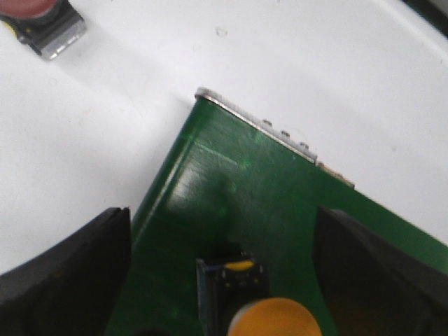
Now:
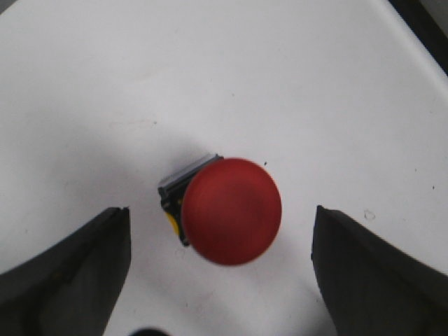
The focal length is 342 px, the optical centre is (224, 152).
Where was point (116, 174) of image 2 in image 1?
out of view
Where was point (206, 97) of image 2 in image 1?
out of view
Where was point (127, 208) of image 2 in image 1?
on the gripper
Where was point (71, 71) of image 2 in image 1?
out of view
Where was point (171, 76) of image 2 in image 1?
out of view
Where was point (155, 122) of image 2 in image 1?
out of view
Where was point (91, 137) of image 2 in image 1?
out of view
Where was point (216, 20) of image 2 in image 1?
out of view
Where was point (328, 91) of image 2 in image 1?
out of view
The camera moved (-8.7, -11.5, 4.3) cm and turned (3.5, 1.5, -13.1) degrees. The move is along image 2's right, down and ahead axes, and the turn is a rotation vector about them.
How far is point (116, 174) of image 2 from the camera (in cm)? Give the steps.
Match in image 1: out of view, so can't triangulate
Estimated depth ~ 18.6 cm
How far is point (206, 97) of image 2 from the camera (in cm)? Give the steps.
Match in image 1: out of view, so can't triangulate
Estimated depth ~ 20.1 cm
